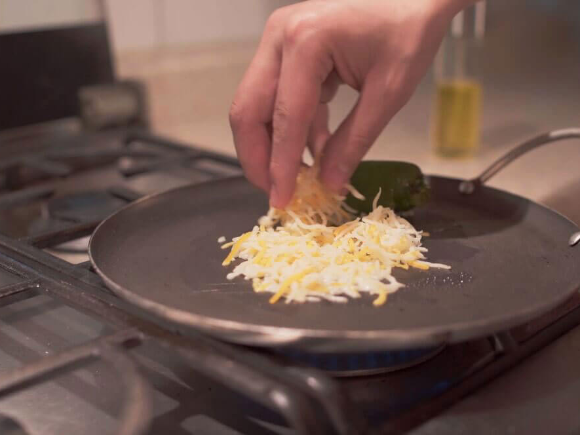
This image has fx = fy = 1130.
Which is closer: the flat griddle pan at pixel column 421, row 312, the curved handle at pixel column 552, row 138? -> the flat griddle pan
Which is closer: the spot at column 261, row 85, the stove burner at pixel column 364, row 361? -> the stove burner at pixel column 364, row 361
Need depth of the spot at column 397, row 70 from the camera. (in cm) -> 62.8 cm
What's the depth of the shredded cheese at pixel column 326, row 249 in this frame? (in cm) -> 60.5 cm
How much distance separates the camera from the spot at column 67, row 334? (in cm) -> 60.2 cm
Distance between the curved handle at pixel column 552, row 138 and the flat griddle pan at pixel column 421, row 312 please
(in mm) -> 174 mm
